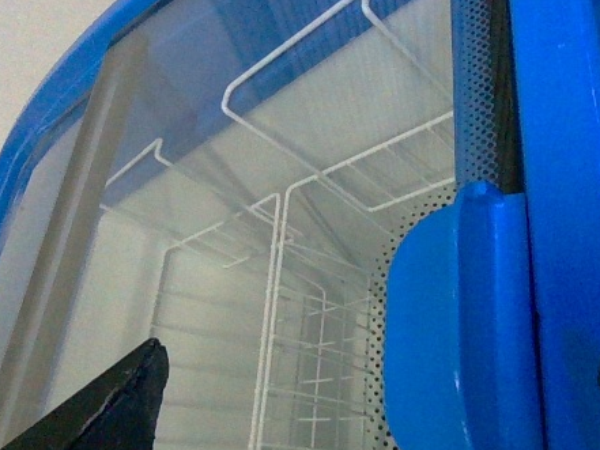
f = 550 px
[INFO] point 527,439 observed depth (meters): 0.12
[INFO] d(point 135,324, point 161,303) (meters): 0.04
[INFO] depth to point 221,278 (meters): 0.68
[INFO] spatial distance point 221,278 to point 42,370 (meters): 0.39
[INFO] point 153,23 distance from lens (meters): 0.39
